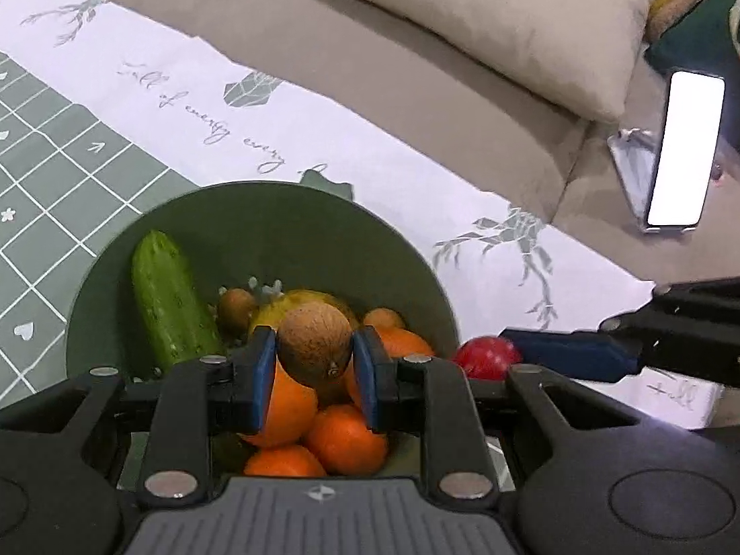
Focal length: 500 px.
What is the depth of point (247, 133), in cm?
42.6
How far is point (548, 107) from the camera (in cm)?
51.3
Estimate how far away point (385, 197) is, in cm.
39.7
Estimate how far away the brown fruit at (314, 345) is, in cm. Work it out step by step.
True span ≈ 2.6 cm
Endpoints: (314, 302), (314, 387)
Span in the image = 387 − 302 = 85 px
Distance from the camera = focal length × true span ÷ span in the image = 500 × 2.6 ÷ 85 = 15.3 cm
